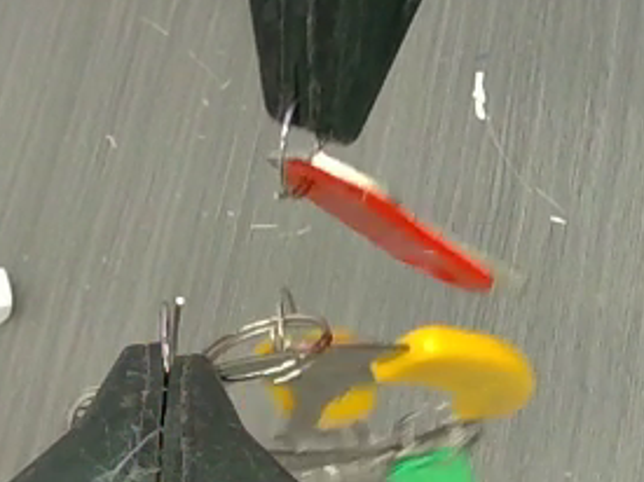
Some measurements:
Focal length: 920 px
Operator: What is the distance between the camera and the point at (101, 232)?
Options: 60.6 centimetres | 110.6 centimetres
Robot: 60.6 centimetres
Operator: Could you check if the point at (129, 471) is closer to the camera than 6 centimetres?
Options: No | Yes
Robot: No
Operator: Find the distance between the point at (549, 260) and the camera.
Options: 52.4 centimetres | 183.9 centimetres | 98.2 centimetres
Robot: 52.4 centimetres
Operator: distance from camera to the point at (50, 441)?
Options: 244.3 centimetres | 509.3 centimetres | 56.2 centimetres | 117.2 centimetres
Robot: 56.2 centimetres
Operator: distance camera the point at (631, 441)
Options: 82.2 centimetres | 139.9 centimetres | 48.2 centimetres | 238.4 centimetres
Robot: 48.2 centimetres
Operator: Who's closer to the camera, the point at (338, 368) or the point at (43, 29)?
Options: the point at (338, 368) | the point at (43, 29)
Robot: the point at (338, 368)
